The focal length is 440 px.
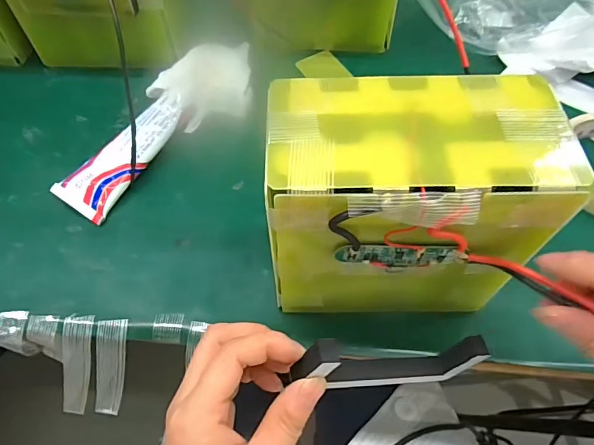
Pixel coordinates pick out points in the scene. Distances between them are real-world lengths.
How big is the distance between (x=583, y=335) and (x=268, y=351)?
5.50 inches

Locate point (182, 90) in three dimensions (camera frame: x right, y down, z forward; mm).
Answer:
(-105, -120, 387)

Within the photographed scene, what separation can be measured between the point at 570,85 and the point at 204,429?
16.93 inches

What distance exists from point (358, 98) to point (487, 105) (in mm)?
60

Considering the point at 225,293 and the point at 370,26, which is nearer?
the point at 225,293

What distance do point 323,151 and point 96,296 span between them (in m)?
0.216

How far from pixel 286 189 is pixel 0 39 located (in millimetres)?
410

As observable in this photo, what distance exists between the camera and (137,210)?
35.4 centimetres

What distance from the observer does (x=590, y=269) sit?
18.4cm

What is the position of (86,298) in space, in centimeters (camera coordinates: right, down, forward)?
(-15.3, 5.4, 31.4)

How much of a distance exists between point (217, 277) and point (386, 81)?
0.186 meters

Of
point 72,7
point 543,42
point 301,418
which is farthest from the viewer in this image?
point 543,42

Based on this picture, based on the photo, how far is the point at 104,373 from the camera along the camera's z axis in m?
0.299

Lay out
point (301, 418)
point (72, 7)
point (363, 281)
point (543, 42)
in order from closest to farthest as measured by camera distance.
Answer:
1. point (301, 418)
2. point (363, 281)
3. point (72, 7)
4. point (543, 42)

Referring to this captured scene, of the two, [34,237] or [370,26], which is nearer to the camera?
[34,237]

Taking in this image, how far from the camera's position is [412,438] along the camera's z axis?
1.352 feet

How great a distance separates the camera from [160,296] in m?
0.316

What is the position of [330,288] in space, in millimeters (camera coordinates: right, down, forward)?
(21, 42, 285)

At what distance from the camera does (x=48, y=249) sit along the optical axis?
33.8 cm

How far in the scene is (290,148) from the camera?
195mm

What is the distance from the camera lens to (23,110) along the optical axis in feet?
1.346

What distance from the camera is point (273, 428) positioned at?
0.209 m

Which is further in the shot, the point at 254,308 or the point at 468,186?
the point at 254,308
